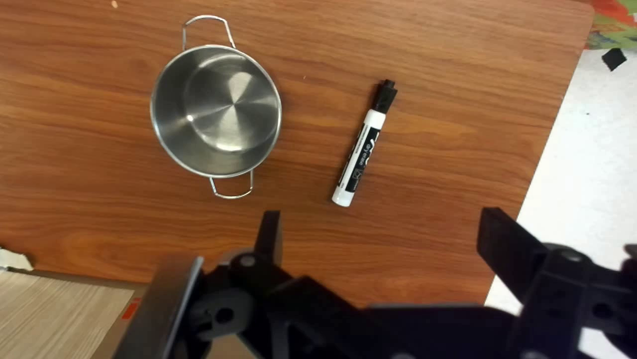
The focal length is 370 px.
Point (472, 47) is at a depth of 322 millimetres.
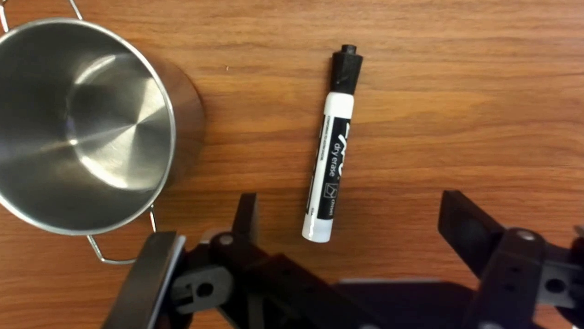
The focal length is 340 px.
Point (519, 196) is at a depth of 227 millimetres.
